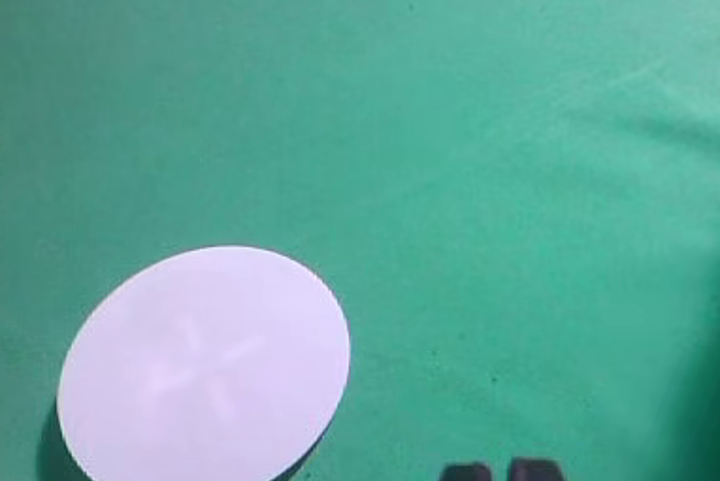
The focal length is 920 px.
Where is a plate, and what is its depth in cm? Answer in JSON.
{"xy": [206, 374], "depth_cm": 38.2}
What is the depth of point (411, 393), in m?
0.365
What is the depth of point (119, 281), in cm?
42.4
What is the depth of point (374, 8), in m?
0.484
